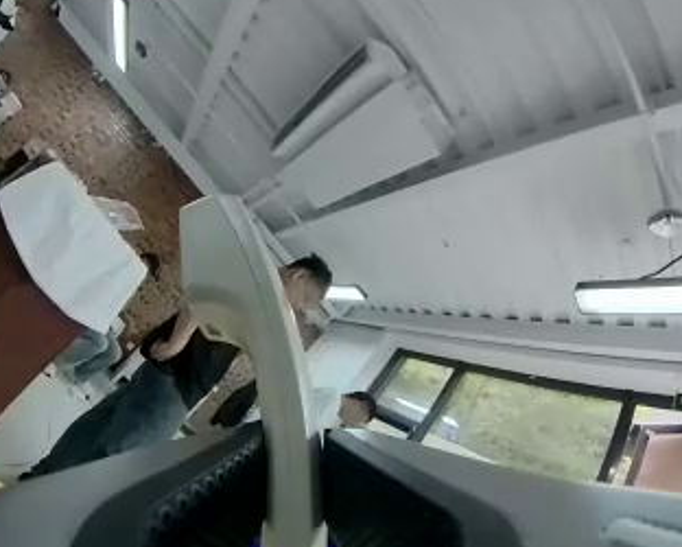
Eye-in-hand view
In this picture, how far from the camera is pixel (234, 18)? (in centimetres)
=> 205.1
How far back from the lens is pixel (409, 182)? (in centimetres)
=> 243.1
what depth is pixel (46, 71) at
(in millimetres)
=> 2875
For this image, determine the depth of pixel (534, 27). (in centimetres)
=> 129.2
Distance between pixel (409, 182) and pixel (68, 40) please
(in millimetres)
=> 4916
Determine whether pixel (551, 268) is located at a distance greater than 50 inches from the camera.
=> yes
